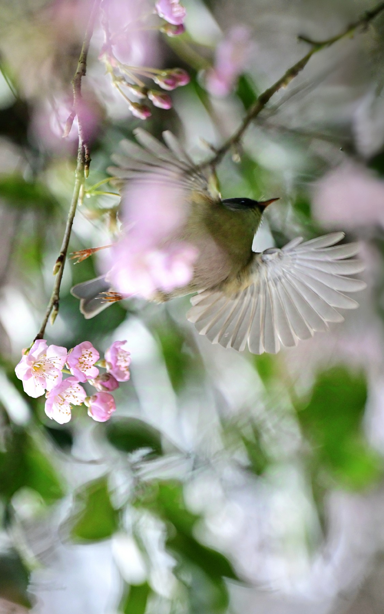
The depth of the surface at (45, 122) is 0.277 m.
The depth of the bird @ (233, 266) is 0.256 m.
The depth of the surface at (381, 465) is 0.366 m.
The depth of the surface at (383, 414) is 0.361 m.
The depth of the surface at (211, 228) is 0.243 m.
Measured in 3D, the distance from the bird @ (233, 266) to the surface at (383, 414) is 0.161 m.
